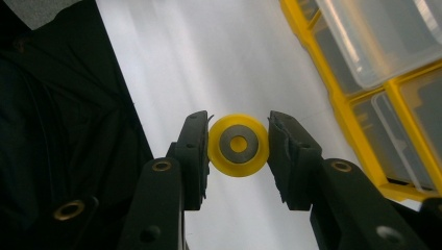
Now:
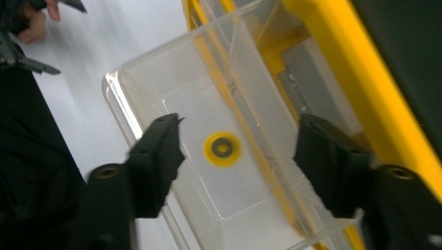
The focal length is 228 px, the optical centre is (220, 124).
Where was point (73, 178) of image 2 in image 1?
[125, 125]
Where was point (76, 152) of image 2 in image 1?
[134, 88]
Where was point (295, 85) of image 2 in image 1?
out of view
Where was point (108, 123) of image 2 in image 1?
[170, 59]
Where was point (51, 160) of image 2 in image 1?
[105, 103]
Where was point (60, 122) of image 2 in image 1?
[121, 55]
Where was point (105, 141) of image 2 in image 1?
[165, 77]
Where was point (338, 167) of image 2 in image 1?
on the gripper
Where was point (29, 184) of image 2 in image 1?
[83, 124]
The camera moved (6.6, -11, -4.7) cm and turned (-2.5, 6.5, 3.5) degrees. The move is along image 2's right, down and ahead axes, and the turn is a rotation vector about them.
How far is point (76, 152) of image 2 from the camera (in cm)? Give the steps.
Match in image 1: (134, 88)
Lens distortion: small
With the camera's turn undone = (134, 88) rotated by (2.5, -6.5, -3.5) degrees = (100, 82)
Shift in y = 82 − 152 = -70 px
Pixels from centre = 82 − 124 = -42 px
Depth = (focal length × move down − pixels from centre × move ahead) / shift = (228 × (-11) − (-42) × (-4.7)) / (-70) = (-2508 − 197.4) / (-70) = -2705.4 / (-70) = 38.6 cm
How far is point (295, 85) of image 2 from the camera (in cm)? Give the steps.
Match in image 1: out of view, so can't triangulate
Depth by eye ≈ 19.6 cm
